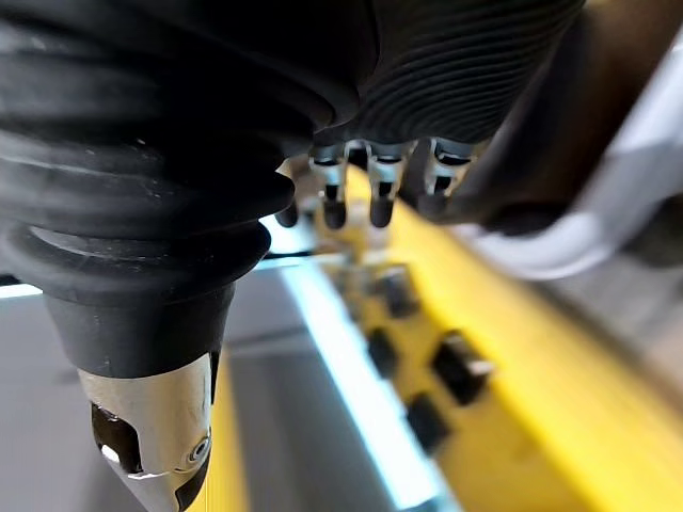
farther one between the point at (194, 351) and the point at (445, 134): the point at (445, 134)
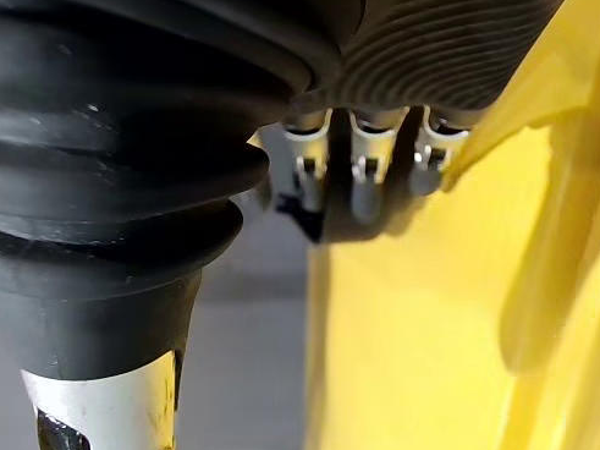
farther one between the point at (104, 120) and the point at (494, 291): the point at (494, 291)
